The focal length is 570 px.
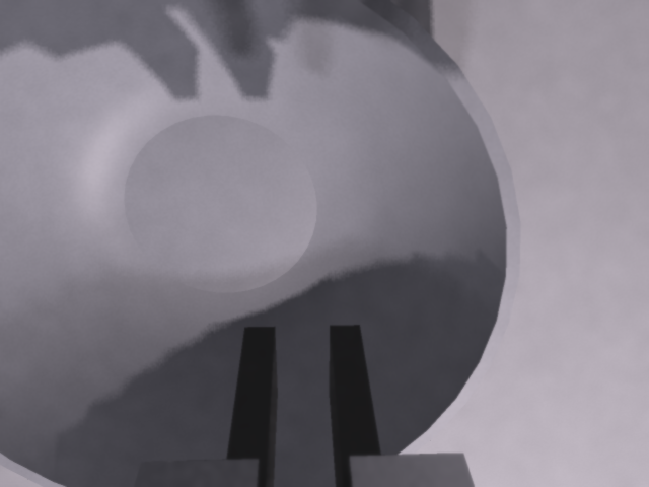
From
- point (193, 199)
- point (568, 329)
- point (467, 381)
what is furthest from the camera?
point (568, 329)

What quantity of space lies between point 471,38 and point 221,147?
7.4 cm

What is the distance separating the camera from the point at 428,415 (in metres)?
0.14

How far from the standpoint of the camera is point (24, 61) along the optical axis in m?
0.12

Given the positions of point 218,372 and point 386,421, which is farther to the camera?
point 218,372

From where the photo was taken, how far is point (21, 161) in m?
0.14

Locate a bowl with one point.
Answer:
(236,222)

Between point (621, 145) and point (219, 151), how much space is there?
11.7 cm

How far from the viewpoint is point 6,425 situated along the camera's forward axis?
14.3 cm

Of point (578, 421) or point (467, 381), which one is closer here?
point (467, 381)

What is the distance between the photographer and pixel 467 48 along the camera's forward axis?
155 mm

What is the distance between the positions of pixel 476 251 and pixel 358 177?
4.1 centimetres

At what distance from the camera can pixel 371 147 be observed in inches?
5.98

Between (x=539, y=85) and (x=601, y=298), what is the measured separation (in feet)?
0.25

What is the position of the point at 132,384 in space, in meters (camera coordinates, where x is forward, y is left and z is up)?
(0.169, 0.057, -0.041)

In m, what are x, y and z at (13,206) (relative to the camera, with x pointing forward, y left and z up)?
(0.148, 0.080, 0.010)

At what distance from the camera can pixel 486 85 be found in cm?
15.9

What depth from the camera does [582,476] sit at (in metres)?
0.23
